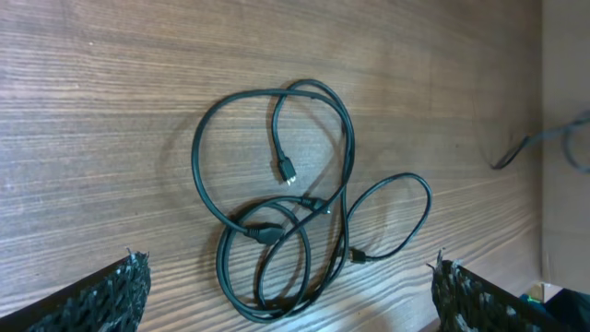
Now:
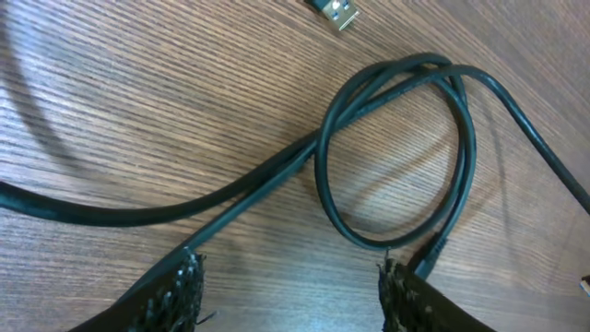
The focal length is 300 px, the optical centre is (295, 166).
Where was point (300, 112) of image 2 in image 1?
[236, 41]
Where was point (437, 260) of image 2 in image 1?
[345, 106]
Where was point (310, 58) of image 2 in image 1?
[230, 12]
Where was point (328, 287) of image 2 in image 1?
[287, 130]
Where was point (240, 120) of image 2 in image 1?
[209, 51]
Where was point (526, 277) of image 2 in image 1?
[412, 109]
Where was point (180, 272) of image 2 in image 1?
on the gripper
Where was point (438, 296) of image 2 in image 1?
on the gripper
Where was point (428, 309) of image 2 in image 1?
on the gripper
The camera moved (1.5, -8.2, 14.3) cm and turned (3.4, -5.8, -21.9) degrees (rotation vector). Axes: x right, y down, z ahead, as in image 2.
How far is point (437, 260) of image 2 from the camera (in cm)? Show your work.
Same point in image 1: (345, 106)
Lens distortion: small
Without the rotation = (345, 106) rotated by (-3.4, 5.8, 21.9) degrees = (392, 152)
Shift in y = 152 - 260 = -108 px
Pixels from centre = 152 - 166 = -14 px
Depth = (focal length * move down - pixels from centre * move ahead) / shift = (300 * (-8.2) - (-14) * 14.3) / (-108) = (-2460 - (-200.2)) / (-108) = -2259.8 / (-108) = 20.9 cm
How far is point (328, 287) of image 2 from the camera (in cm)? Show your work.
Same point in image 1: (287, 130)
Lens distortion: small
Without the rotation = (287, 130) rotated by (-3.4, 5.8, 21.9) degrees = (327, 153)
Shift in y = 153 - 287 = -134 px
Pixels from centre = 153 - 166 = -13 px
Depth = (focal length * move down - pixels from centre * move ahead) / shift = (300 * (-8.2) - (-13) * 14.3) / (-134) = (-2460 - (-185.9)) / (-134) = -2274.1 / (-134) = 17.0 cm
